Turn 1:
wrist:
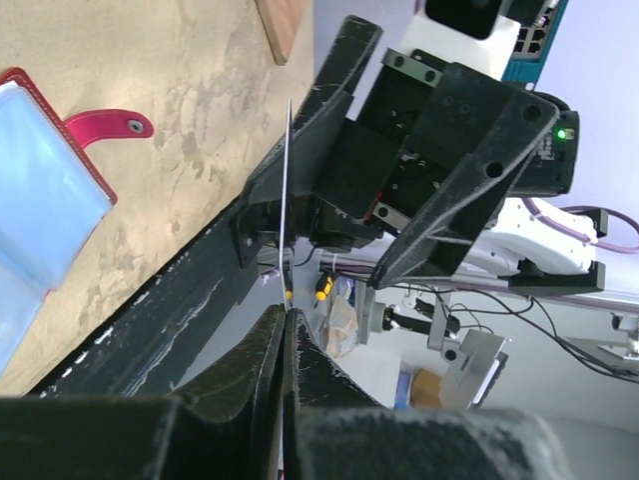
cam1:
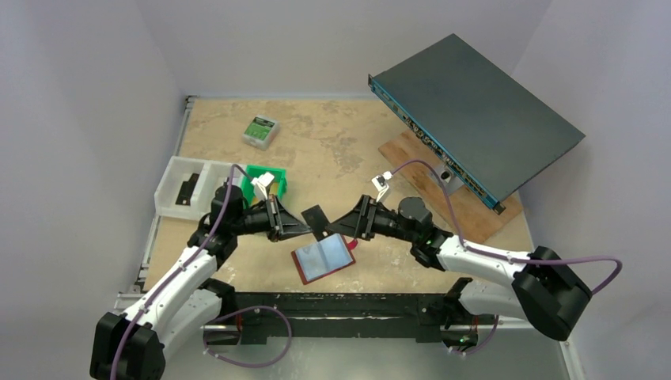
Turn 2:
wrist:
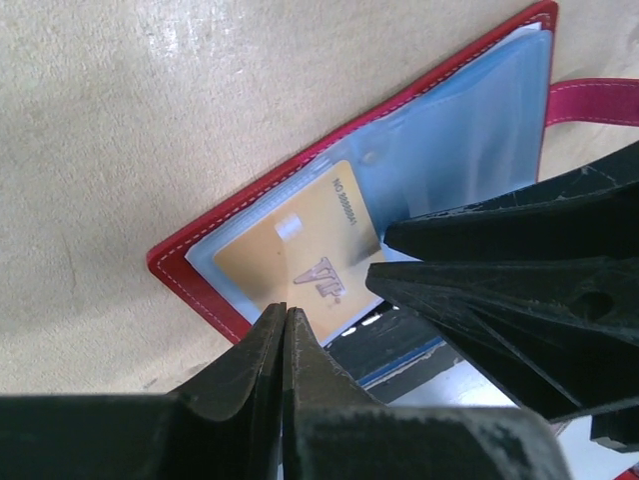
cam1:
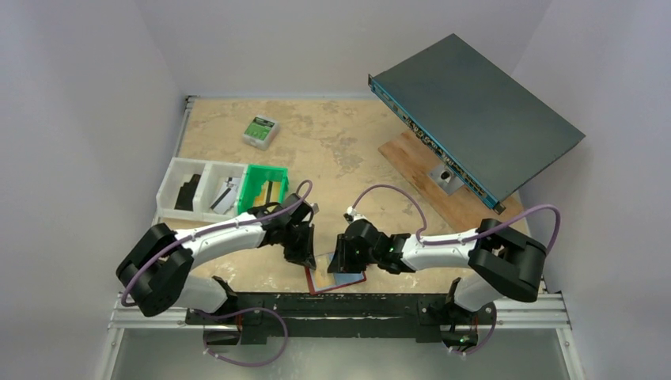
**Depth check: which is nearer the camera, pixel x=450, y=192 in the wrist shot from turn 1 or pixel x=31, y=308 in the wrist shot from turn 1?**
Pixel x=450, y=192 in the wrist shot from turn 1

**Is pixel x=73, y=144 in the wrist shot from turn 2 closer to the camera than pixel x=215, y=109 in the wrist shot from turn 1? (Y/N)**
Y

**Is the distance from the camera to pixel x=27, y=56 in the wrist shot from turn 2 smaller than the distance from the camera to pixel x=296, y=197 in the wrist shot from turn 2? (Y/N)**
Y

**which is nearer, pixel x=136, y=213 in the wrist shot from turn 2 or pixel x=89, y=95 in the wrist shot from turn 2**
Pixel x=89, y=95 in the wrist shot from turn 2

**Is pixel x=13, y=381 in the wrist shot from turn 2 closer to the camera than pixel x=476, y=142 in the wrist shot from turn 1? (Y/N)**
Y

